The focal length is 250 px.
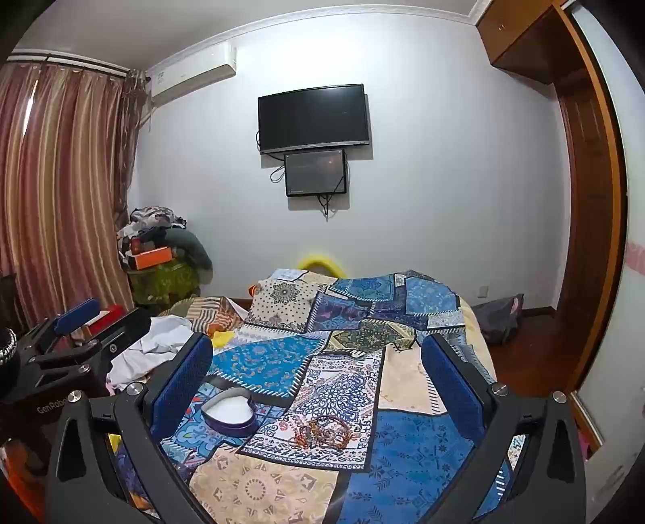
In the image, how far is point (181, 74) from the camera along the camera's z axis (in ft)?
4.560

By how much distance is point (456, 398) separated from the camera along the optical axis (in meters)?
0.074

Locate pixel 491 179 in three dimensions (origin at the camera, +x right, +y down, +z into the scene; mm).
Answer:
(1240, -608, 1345)

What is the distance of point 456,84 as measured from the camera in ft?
3.938

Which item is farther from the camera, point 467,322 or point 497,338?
point 497,338

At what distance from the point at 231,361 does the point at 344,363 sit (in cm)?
25.5

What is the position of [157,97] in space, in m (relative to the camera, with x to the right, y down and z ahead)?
(-1.435, -1.544, 1.538)

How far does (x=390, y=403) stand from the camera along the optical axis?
1.160ft

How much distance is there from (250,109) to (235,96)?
0.193 metres

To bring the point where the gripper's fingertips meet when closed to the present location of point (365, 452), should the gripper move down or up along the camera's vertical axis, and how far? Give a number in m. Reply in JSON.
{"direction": "down", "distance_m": 0.202}

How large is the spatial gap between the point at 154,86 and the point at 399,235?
247.5 cm

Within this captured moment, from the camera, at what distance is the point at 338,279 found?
1.094m

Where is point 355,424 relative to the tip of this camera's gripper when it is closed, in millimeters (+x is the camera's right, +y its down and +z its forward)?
(60, 199, 185)

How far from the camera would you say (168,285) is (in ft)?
5.115

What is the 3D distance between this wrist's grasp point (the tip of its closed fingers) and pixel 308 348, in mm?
526

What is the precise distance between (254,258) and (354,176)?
943 millimetres

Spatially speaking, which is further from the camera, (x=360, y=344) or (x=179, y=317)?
(x=179, y=317)

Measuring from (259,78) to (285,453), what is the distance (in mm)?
2081

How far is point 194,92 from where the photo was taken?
1.561 metres

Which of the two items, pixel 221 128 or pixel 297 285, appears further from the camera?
pixel 221 128

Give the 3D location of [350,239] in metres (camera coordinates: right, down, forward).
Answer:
(0.246, -0.184, 1.675)

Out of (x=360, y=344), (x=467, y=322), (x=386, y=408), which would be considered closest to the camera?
(x=386, y=408)

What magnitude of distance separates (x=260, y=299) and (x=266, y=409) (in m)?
0.523

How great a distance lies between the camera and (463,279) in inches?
62.38

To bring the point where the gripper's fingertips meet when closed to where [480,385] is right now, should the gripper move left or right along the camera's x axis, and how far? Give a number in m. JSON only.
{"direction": "right", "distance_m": 0.059}

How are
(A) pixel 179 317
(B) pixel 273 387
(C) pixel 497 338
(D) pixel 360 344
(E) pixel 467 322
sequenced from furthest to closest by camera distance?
(C) pixel 497 338 → (A) pixel 179 317 → (E) pixel 467 322 → (D) pixel 360 344 → (B) pixel 273 387

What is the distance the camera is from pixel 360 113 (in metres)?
1.358
